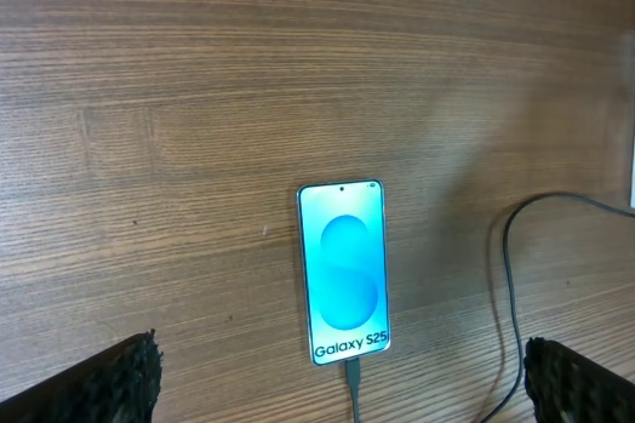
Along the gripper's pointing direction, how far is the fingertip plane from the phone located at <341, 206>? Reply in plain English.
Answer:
Still 20.7 centimetres.
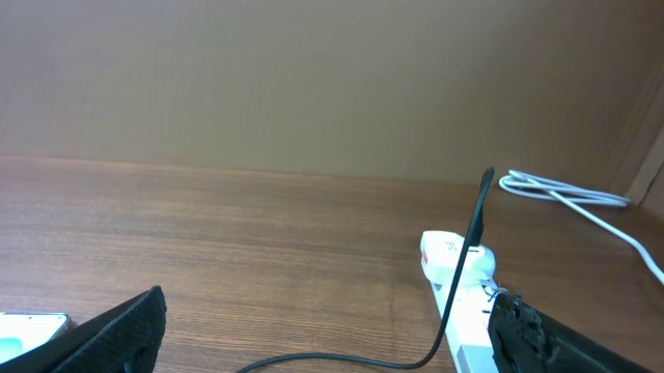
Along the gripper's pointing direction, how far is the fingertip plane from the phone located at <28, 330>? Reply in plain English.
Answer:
Still 13.5 centimetres.
